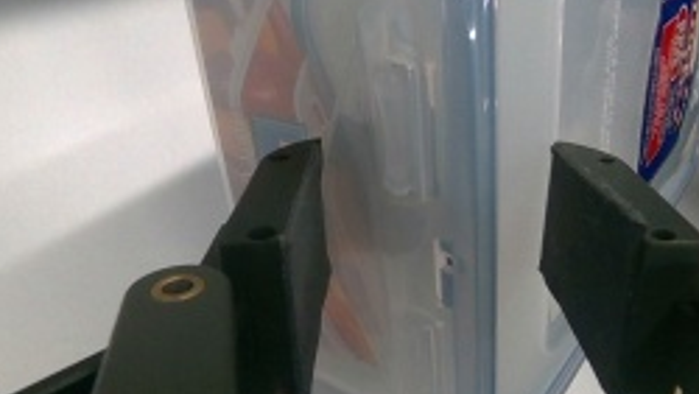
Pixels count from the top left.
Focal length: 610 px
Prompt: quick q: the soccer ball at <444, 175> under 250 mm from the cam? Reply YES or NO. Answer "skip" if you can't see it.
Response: skip

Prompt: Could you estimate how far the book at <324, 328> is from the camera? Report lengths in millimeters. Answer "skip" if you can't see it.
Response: skip

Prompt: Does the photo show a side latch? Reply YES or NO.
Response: YES

